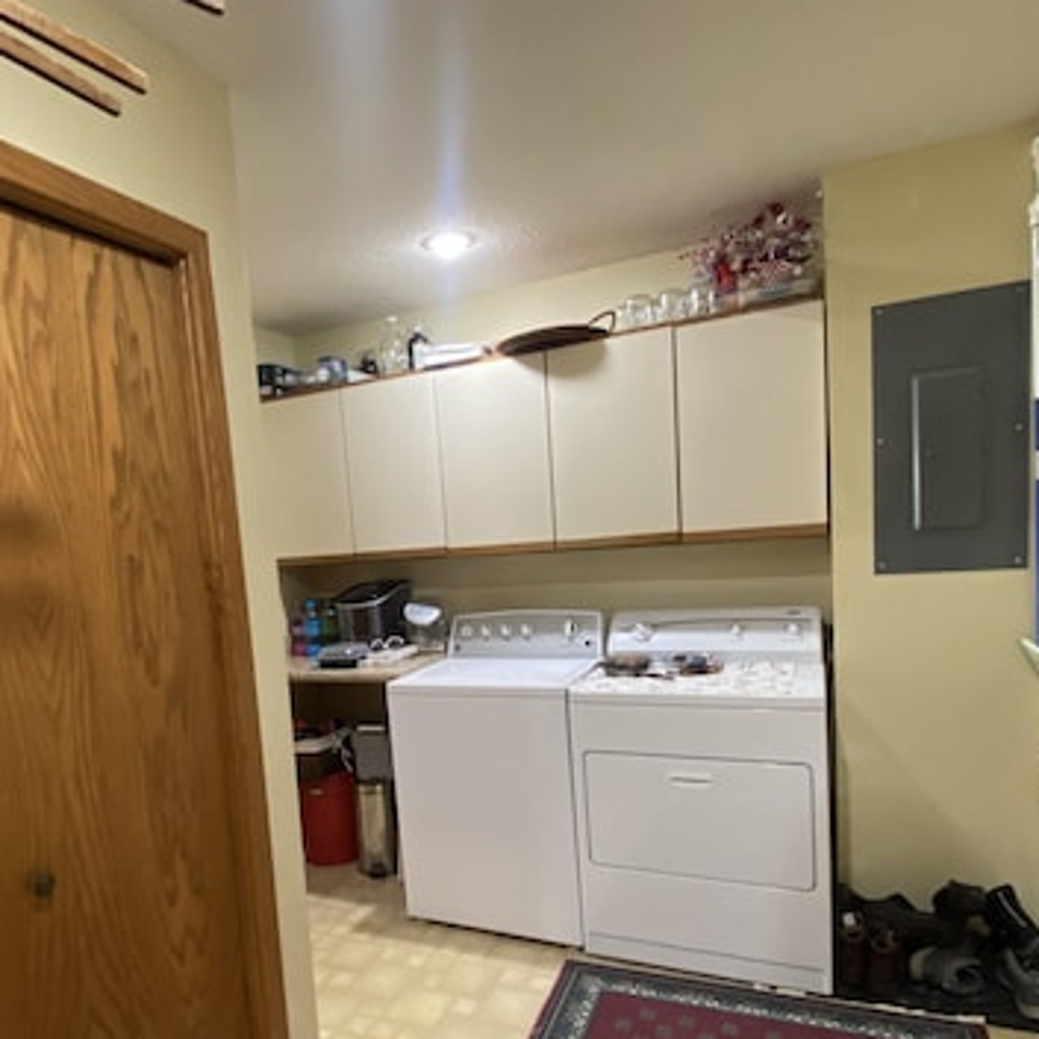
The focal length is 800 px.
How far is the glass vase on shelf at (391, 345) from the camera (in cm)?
322.4
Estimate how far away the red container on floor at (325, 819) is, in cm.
339.8
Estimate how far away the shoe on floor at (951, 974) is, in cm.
216.6
